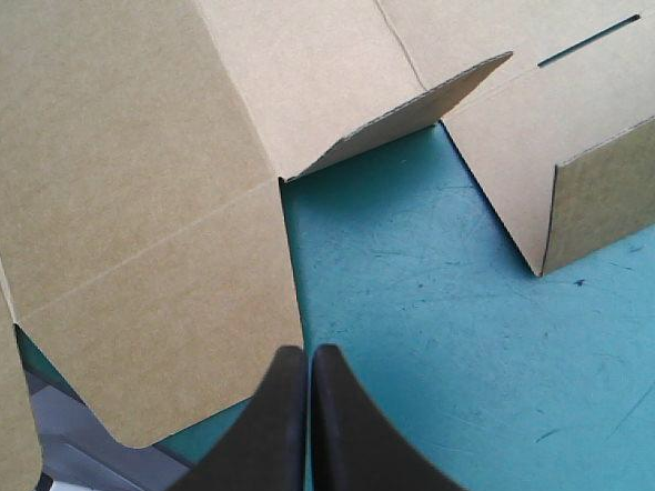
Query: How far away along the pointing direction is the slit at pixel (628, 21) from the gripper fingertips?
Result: 0.232 m
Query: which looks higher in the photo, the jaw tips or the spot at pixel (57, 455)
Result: the jaw tips
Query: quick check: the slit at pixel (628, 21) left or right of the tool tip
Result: right
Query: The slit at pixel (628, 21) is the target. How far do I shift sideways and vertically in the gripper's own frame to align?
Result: right: 0.183 m, then up: 0.079 m
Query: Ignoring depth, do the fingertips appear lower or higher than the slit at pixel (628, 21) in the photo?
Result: lower
